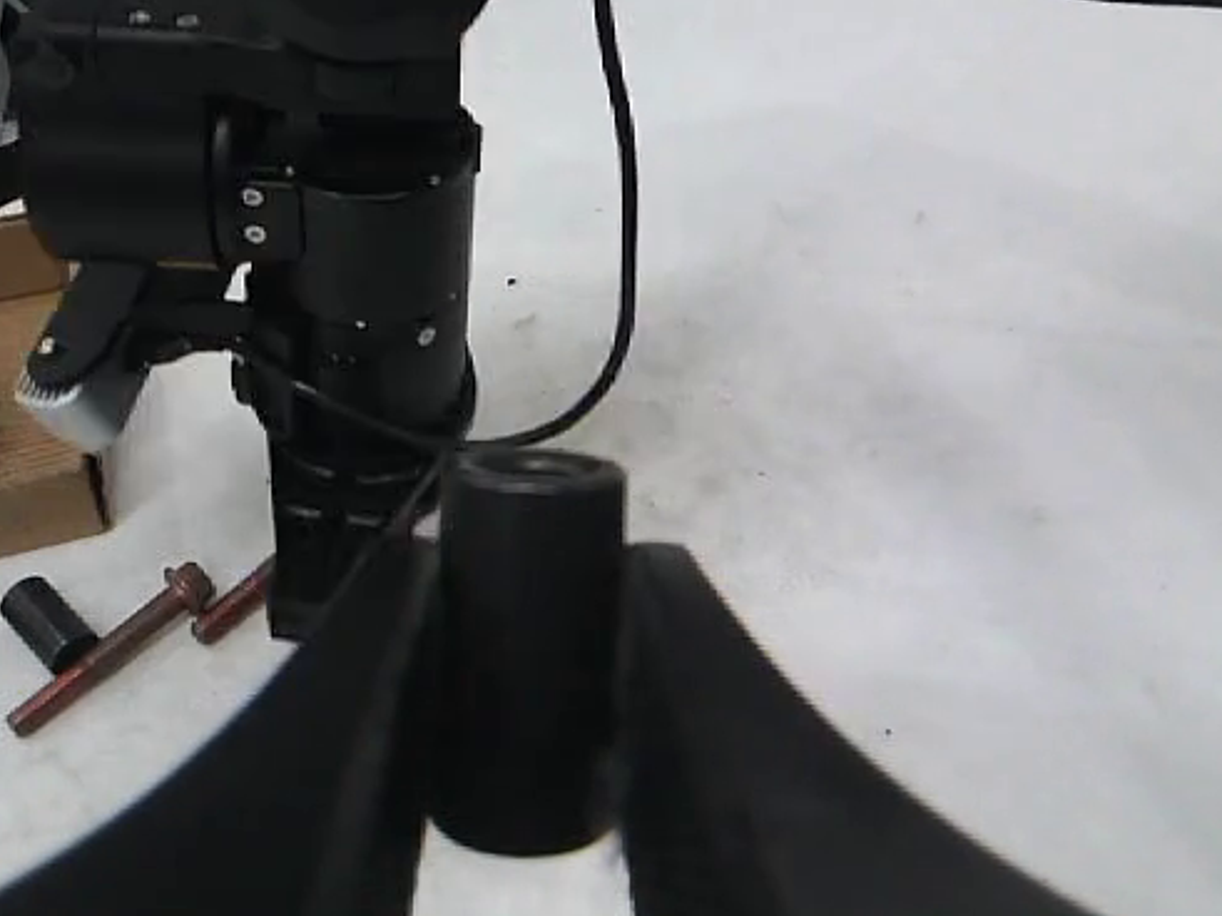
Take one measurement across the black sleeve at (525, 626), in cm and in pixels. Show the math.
Real span ≈ 3.6 cm
Opposite edges: (514, 857), (534, 449)
Apparent span = sqrt((534 - 514)^2 + (857 - 449)^2) = 408 px
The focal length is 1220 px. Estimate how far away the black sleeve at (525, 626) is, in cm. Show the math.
Depth = focal length * real span / apparent span = 1220 * 3.6 / 408 = 10.8 cm
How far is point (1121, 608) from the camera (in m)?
0.428
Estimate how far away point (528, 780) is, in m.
0.108
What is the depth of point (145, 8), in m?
0.298
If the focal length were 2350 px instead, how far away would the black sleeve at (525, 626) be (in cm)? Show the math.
Depth = focal length * real span / apparent span = 2350 * 3.6 / 408 = 20.7 cm
